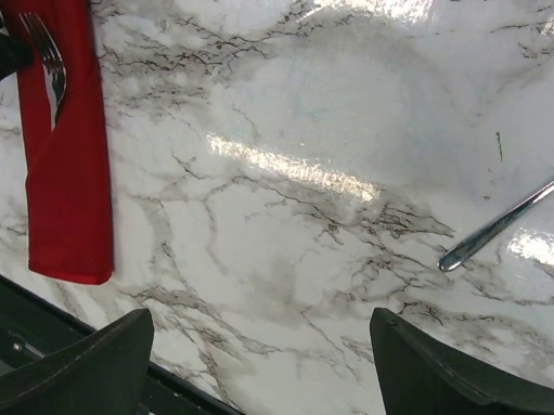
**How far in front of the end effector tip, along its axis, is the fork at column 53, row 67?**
21.1cm

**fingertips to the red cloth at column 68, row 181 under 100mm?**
No

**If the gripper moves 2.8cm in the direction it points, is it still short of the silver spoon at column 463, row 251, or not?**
Yes

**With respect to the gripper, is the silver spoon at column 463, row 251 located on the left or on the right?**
Right

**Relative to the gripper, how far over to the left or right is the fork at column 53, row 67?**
Left: 14.7cm

